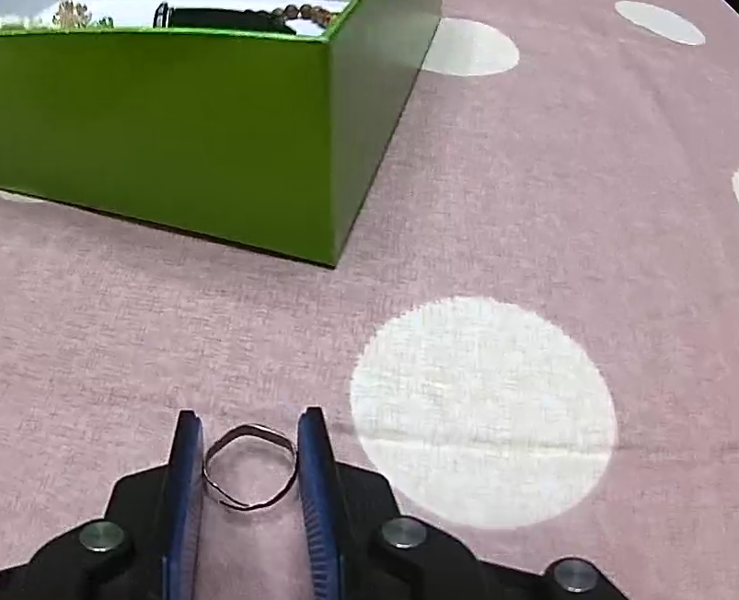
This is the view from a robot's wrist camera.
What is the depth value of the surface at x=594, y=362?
155 millimeters
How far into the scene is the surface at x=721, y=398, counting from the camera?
148 millimeters
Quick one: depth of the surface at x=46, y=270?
167 millimeters
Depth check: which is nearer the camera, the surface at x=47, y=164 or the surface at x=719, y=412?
the surface at x=719, y=412
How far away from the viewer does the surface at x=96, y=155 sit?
160 millimeters
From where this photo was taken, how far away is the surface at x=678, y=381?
152 millimeters
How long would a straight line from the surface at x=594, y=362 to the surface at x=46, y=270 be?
176 millimeters
